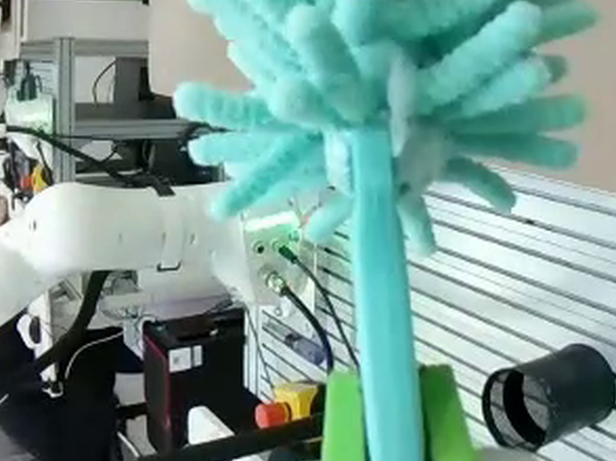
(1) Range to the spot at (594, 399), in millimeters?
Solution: I'd say 638 mm.
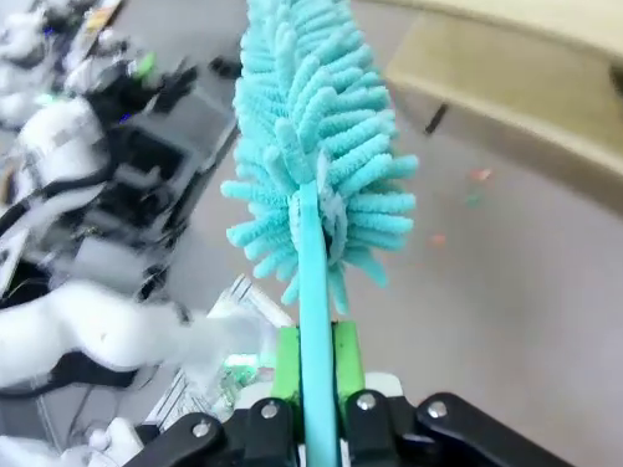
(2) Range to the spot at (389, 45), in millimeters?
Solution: I'd say 750 mm.
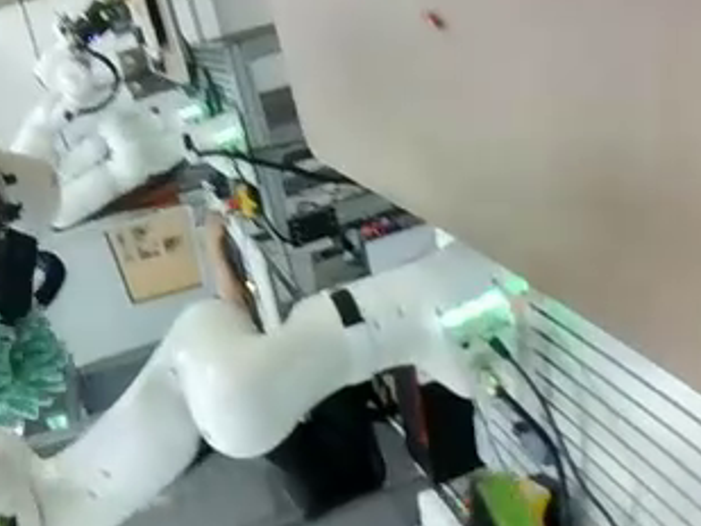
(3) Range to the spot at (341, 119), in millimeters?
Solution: I'd say 904 mm.
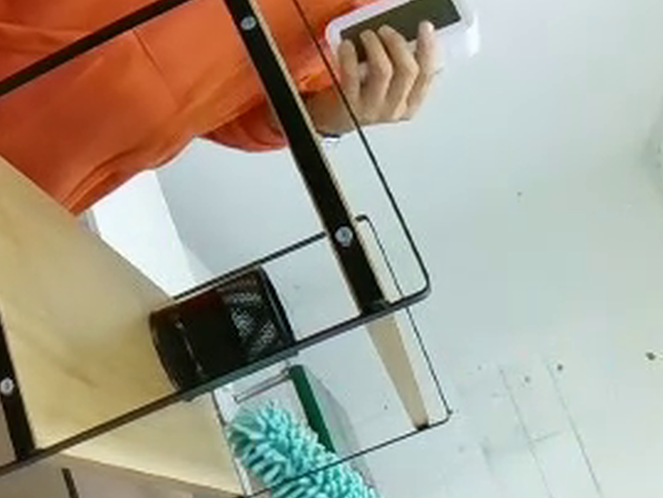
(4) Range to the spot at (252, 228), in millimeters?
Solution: I'd say 2895 mm.
